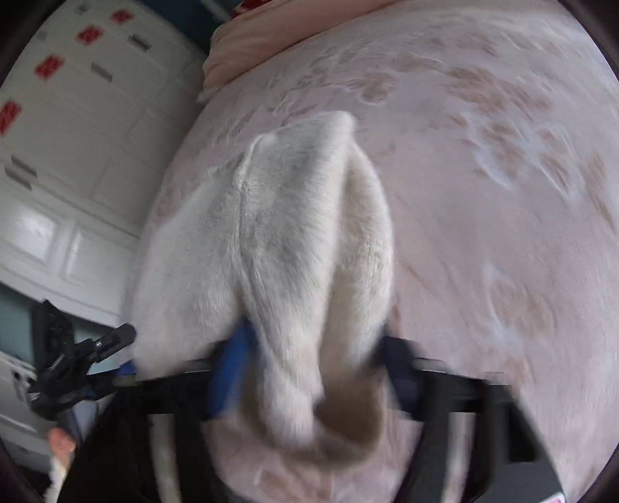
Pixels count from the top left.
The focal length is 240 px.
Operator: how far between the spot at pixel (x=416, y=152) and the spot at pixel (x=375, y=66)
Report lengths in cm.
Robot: About 20.8 cm
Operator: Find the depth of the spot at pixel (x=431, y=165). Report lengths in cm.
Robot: About 16.6 cm
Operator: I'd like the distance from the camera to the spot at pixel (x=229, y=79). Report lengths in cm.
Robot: About 65.8 cm
